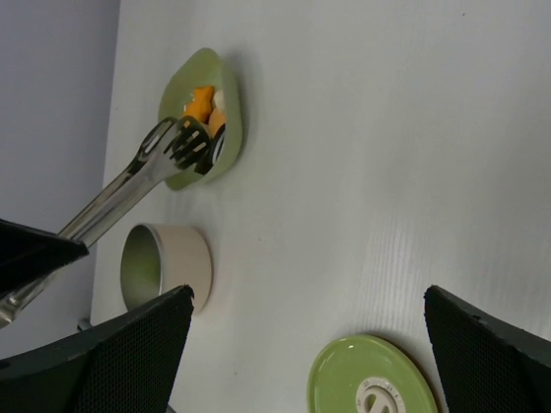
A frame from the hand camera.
what's the forward distance to the pale green rounded-square dish at x=204, y=68 from the fingertips along the tool axis
A rough figure will do.
=> 35 cm
The green disc at x=373, y=411 closer than 7 cm to the fingertips?
=> No
Please report the left/right offset of the pale green rounded-square dish at x=204, y=68 from the gripper. A rough figure will do.
=> Left: 12 cm
